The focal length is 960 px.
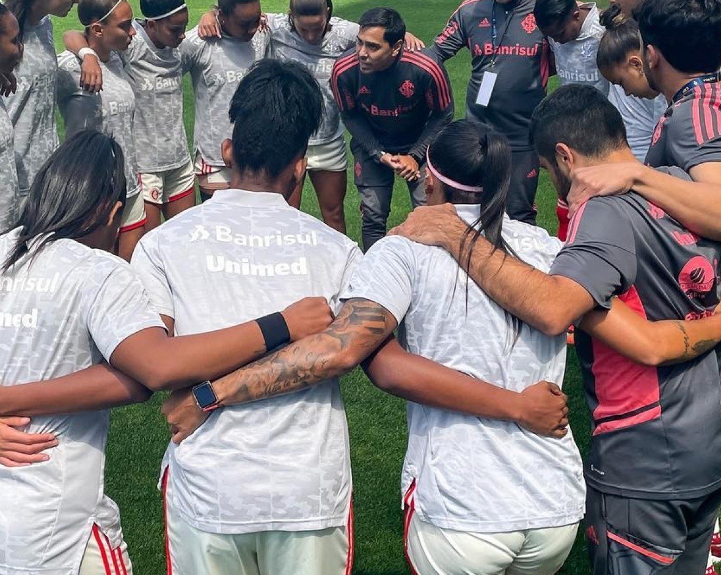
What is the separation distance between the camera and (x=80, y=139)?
2.73m

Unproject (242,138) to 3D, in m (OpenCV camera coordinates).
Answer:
(-0.34, -0.43, 2.78)

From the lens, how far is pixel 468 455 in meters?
2.79

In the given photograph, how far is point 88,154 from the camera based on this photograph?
268cm

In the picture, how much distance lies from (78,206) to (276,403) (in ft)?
2.57

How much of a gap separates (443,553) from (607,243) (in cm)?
100

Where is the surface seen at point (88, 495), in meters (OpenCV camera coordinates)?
(-0.78, 0.60, 2.69)

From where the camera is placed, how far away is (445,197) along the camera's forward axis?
2875mm

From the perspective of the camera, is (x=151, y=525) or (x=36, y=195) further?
(x=151, y=525)

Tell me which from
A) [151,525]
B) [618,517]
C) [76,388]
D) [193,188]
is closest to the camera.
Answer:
[76,388]

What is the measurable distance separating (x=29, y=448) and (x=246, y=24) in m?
4.86

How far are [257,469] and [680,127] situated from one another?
1.81 meters

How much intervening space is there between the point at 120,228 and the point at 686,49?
14.3 ft

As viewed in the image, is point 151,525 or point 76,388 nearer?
point 76,388

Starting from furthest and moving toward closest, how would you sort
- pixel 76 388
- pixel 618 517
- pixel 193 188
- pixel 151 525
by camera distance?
pixel 193 188 → pixel 151 525 → pixel 618 517 → pixel 76 388

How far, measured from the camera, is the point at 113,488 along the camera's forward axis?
5.04 m

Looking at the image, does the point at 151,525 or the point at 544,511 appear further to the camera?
the point at 151,525

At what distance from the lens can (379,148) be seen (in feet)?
22.5

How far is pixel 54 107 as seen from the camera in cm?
542

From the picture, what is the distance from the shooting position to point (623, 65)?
418cm

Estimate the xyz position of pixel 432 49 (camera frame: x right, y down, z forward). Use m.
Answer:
(0.53, -1.79, 7.38)

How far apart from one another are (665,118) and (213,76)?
4.26m

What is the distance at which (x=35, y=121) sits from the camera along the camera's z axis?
210 inches
